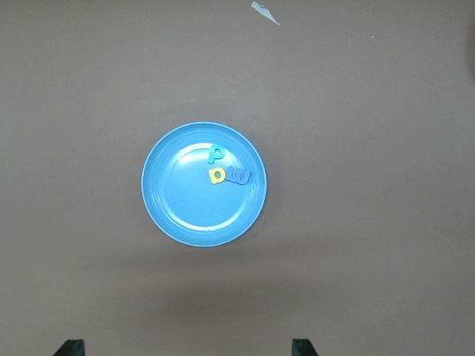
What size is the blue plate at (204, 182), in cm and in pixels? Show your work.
True size ≈ 19.8 cm
Edge pixels: (141, 184), (266, 184)
Size in pixels = 266 - 141 = 125 px
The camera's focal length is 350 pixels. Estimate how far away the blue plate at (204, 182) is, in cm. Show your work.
Distance from the camera = focal length · true size / size in pixels = 350 · 19.8 / 125 = 55.4 cm
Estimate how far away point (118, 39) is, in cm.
55.0
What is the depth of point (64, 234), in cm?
59.3
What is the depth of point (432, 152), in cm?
55.9
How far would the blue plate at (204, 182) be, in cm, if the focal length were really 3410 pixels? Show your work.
Distance from the camera = focal length · true size / size in pixels = 3410 · 19.8 / 125 = 540.1 cm
